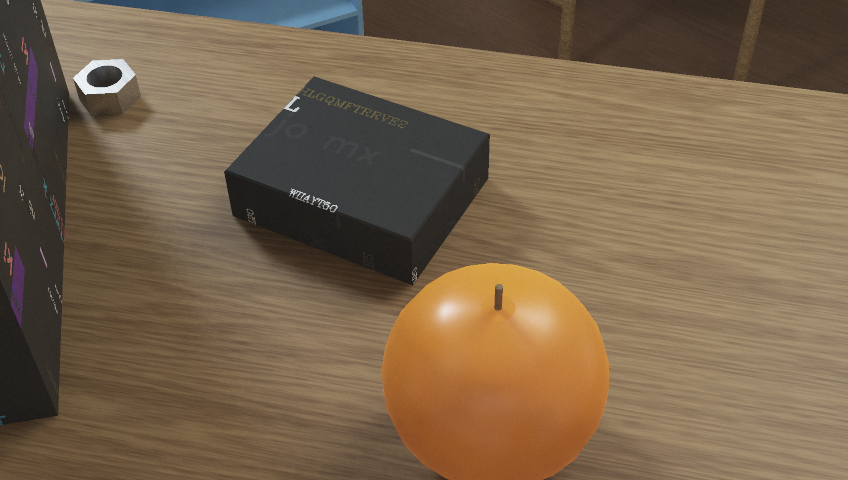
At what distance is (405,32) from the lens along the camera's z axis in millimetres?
2691

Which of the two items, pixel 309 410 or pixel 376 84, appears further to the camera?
pixel 376 84

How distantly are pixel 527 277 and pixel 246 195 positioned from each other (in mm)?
152

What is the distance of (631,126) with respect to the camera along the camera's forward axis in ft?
1.756

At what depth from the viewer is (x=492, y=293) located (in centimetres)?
37.1

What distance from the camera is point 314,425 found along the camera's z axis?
422 millimetres

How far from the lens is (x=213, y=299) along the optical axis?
0.465m

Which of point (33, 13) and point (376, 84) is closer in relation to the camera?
point (33, 13)

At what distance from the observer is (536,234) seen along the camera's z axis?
1.601ft

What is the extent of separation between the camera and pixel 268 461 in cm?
41.2

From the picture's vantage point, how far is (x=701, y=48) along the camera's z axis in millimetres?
2631

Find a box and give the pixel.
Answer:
(360, 178)

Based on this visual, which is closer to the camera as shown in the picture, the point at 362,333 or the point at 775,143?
the point at 362,333

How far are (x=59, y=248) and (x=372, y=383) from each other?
0.147 metres

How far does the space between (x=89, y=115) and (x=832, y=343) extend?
13.73 inches

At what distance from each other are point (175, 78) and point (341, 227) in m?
0.154

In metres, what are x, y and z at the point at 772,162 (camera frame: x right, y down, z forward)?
(0.157, -0.035, 0.517)

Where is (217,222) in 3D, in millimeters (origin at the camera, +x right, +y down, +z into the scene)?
(-89, -8, 496)
